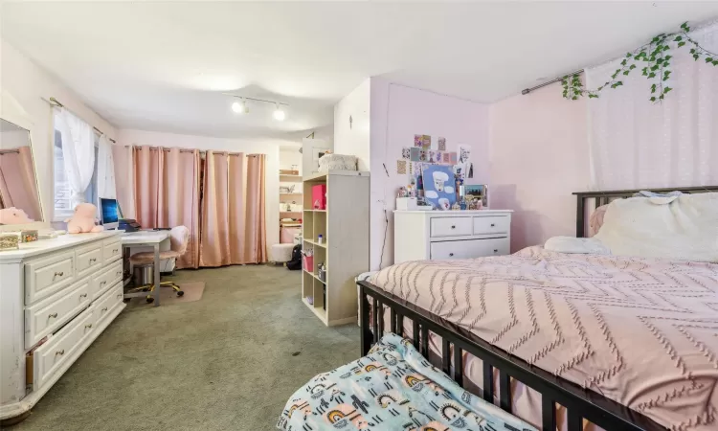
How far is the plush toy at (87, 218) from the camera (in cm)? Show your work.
Endpoints: (66, 228), (102, 228)
Actual span ≈ 30.5 cm
Span in the image = 102 − 66 = 36 px
Focal length ≈ 280 px
Distance = focal length × actual span ÷ span in the image = 280 × 30.5 ÷ 36 = 237.2 cm
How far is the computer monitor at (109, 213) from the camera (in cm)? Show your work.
Endpoints: (111, 198), (111, 228)
Actual span ≈ 36.2 cm
Span in the image = 228 − 198 = 30 px
Distance = focal length × actual span ÷ span in the image = 280 × 36.2 ÷ 30 = 337.9 cm
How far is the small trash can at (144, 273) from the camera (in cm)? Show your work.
Endpoints: (142, 264), (142, 285)
Actual span ≈ 27.8 cm
Span in the image = 285 − 264 = 21 px
Distance = focal length × actual span ÷ span in the image = 280 × 27.8 ÷ 21 = 370.7 cm
